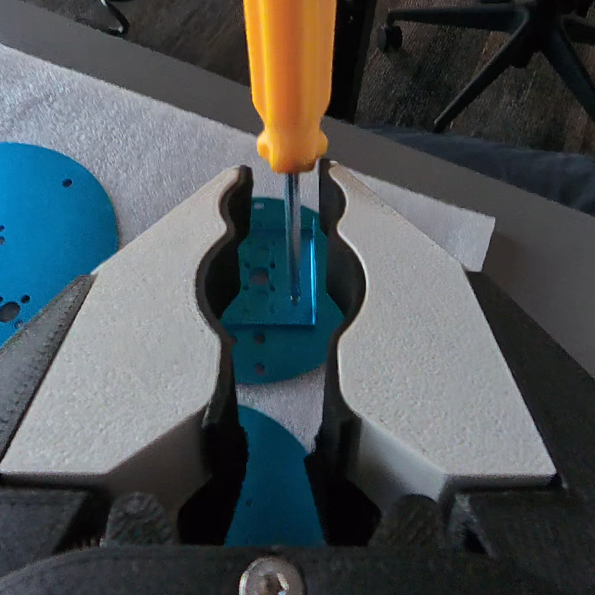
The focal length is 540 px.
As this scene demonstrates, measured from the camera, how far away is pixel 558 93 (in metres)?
1.26

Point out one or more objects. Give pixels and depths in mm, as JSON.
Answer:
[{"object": "orange-handled screwdriver", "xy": [289, 28], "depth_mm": 94}, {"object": "small blue disc", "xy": [272, 360], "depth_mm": 196}, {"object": "small blue bracket", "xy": [265, 277], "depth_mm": 210}, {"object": "white foam sheet", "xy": [64, 104], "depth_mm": 247}]

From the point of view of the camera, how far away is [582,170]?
410 millimetres

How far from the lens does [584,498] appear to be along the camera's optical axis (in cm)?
6.6

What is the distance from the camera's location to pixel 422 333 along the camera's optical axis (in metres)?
0.09

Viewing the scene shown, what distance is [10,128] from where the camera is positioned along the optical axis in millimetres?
240

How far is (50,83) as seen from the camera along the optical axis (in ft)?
0.83

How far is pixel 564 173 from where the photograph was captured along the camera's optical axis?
0.41 meters

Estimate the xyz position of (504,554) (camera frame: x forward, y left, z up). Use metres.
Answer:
(0.062, -0.022, -0.026)

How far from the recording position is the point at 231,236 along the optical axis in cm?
10.4
